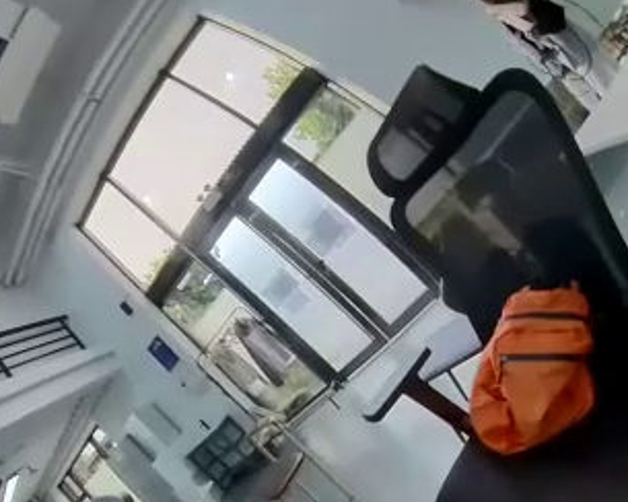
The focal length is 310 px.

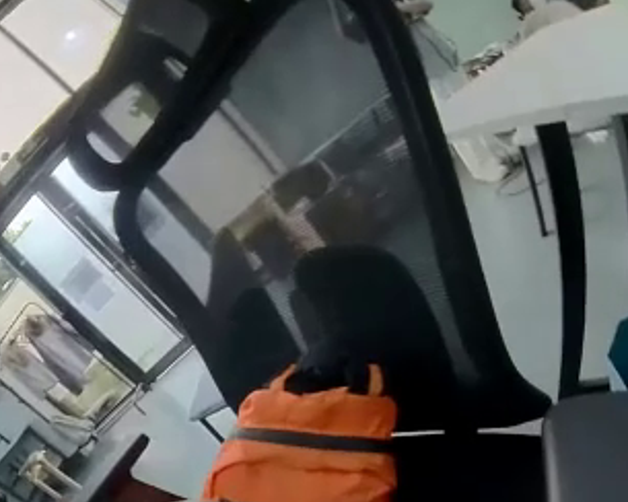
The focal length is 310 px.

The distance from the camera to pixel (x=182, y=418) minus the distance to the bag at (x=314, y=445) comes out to 1.66 m.
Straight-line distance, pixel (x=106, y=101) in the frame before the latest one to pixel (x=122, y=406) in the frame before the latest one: 4.19 m.
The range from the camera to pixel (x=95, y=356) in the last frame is 2.46 m.
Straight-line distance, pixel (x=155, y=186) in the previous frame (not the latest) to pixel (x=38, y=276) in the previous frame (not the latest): 2.41 m.
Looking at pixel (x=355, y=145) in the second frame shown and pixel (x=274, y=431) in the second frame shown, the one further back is pixel (x=355, y=145) in the second frame shown.
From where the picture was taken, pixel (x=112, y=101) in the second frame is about 0.39 m away.
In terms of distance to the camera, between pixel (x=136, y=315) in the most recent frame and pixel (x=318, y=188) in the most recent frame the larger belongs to pixel (x=136, y=315) in the most recent frame.
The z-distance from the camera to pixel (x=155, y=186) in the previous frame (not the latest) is 3.78 m.
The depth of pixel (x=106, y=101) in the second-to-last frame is 3.43 m.
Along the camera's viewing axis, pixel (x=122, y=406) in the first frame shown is 3.50 m out.
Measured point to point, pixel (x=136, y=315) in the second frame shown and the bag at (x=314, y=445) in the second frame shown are 3.08 m apart.
